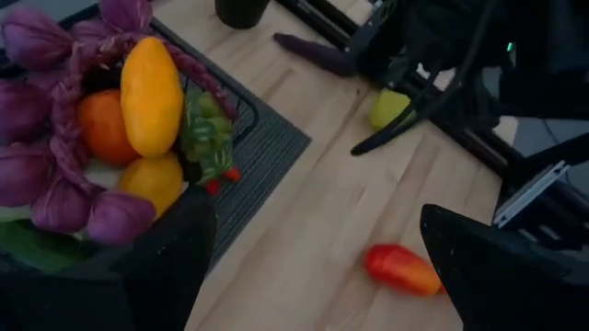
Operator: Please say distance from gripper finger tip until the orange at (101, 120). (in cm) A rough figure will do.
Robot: 26
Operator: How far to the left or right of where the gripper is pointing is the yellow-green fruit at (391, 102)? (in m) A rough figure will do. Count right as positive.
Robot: 0.15
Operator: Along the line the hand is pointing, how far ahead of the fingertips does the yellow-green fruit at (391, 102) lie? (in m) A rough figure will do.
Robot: 0.42
